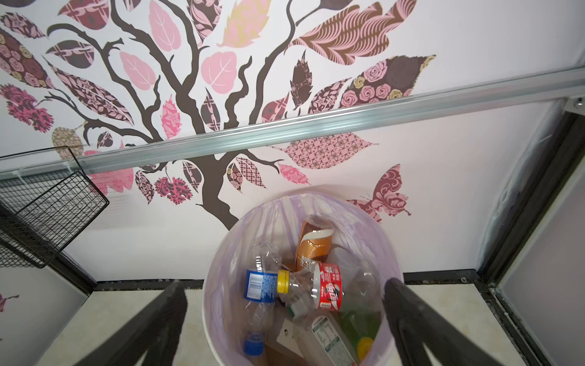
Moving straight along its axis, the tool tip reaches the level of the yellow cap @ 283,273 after 164 mm.
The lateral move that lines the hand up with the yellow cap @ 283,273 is 2 mm right.
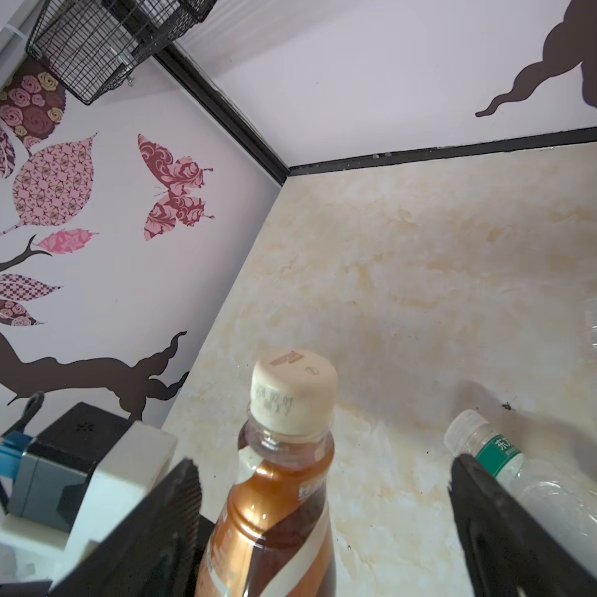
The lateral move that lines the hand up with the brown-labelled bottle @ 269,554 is 18 mm left.
